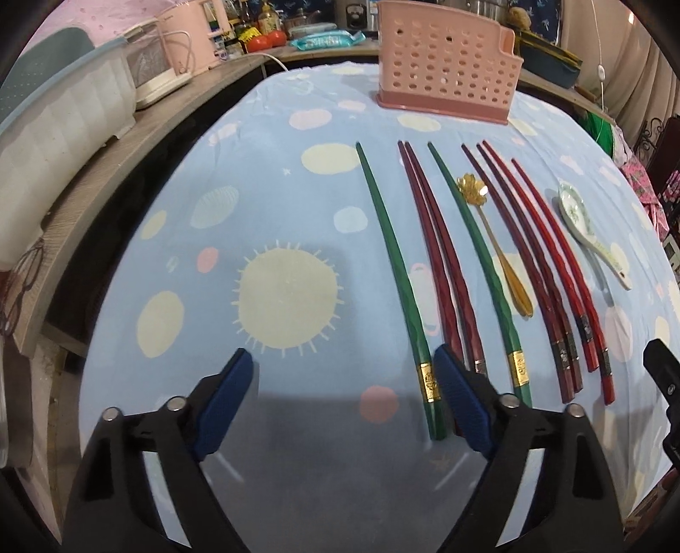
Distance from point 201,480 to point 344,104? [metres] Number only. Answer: 0.356
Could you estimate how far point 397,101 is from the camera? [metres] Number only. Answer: 0.262
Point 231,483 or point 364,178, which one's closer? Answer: point 231,483
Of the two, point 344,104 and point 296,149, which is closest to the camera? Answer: point 296,149
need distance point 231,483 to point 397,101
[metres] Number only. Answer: 0.381
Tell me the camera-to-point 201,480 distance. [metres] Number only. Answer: 0.040
